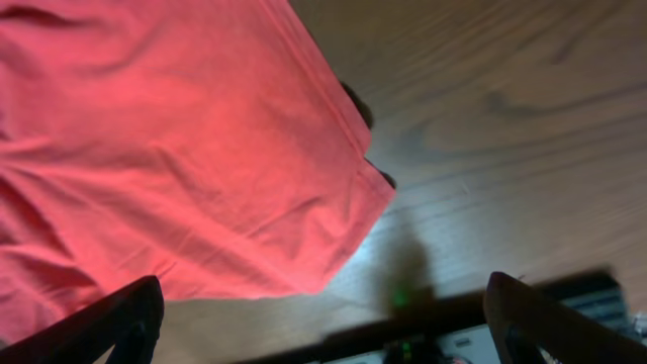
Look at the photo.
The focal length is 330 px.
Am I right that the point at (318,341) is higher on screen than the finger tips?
no

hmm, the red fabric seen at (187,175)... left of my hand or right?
left

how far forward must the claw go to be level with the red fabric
218 millimeters

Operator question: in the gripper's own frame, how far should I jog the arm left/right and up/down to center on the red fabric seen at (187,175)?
131 millimeters to the left; 56 millimeters down

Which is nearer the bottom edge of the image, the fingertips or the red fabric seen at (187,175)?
the fingertips

